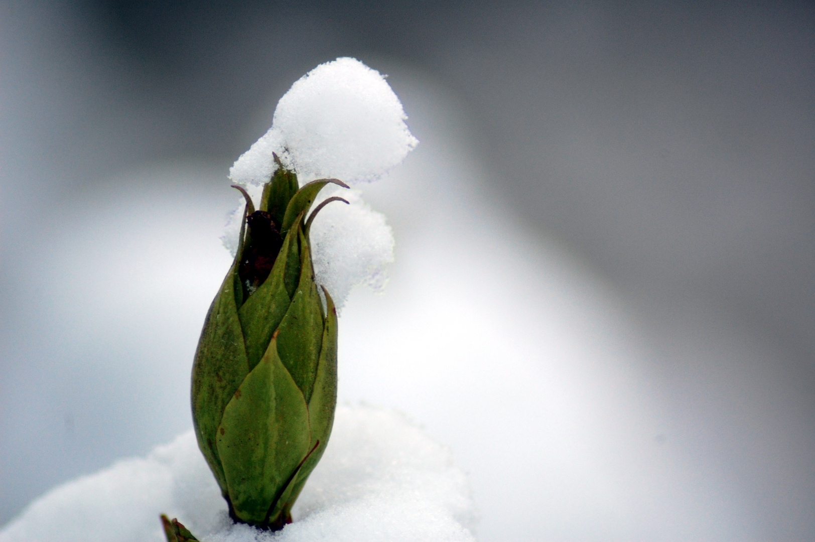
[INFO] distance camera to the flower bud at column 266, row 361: 58 millimeters
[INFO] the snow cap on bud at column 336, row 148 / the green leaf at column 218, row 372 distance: 21 millimeters
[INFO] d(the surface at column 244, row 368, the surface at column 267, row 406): 4 millimeters
